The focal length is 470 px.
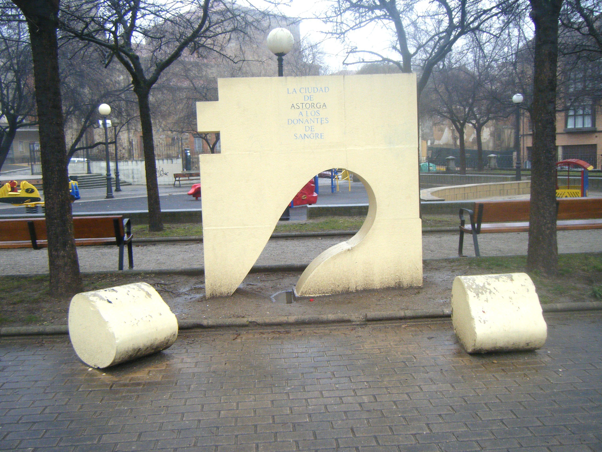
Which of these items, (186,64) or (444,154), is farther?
(444,154)

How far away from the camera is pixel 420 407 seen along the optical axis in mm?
3684

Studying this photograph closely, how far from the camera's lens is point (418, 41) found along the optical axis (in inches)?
666

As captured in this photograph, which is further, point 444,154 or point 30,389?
point 444,154

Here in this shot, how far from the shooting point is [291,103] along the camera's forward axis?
6277 millimetres

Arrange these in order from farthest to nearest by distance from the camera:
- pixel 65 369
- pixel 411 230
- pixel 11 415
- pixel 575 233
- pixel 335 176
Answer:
pixel 335 176
pixel 575 233
pixel 411 230
pixel 65 369
pixel 11 415

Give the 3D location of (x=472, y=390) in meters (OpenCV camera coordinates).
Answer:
(1.44, 1.38, 3.93)

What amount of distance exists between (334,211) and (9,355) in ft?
33.9

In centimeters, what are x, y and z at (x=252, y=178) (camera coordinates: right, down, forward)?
(-66, -64, 627)

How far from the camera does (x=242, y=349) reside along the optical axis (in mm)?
4945

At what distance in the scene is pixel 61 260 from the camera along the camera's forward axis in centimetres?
650

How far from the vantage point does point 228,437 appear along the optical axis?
3.31m

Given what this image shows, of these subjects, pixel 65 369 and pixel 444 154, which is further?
pixel 444 154

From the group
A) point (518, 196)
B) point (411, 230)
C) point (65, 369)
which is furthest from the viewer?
point (518, 196)

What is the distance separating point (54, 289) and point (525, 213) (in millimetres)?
8581

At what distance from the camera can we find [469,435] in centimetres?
328

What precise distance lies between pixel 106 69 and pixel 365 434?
23.7 metres

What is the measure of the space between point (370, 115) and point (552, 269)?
351 cm

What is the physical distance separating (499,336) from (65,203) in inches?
224

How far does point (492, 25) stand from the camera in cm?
1018

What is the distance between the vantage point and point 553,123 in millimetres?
6617

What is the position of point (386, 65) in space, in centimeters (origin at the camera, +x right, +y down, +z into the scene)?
(630, -1184, 3462)

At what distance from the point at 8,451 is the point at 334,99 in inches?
202
